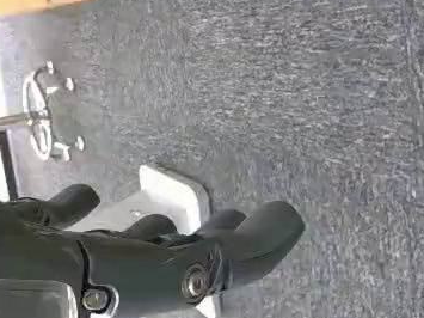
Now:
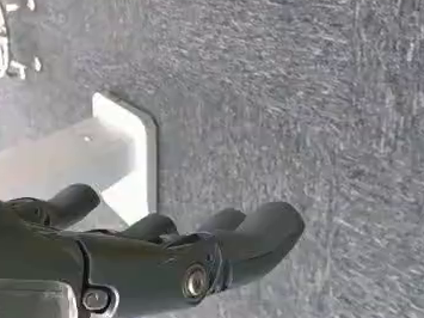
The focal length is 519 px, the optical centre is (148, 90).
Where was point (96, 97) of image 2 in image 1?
[142, 170]
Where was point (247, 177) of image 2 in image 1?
[313, 238]
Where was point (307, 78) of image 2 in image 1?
[364, 123]
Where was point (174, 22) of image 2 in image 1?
[215, 83]
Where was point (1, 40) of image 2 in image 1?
[43, 122]
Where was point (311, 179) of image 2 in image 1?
[384, 234]
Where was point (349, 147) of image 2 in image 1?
[423, 193]
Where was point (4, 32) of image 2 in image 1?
[45, 115]
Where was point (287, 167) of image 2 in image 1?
[355, 223]
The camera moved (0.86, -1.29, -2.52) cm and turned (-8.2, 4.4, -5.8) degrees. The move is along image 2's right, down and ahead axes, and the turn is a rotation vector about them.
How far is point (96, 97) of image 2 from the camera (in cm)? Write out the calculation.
Match in image 1: (142, 170)
Lens distortion: small
With the camera's turn undone = (142, 170) rotated by (8.2, -4.4, 5.8) degrees = (98, 92)
Shift in y = 92 - 97 = -5 px, too small to triangulate
Depth by eye: about 136.1 cm
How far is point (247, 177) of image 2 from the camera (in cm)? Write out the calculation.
Match in image 1: (313, 238)
Lens distortion: small
With the camera's turn undone = (313, 238) rotated by (8.2, -4.4, 5.8) degrees = (254, 171)
Shift in x = 254 - 247 = 7 px, too small to triangulate
Depth by eye: about 93.5 cm
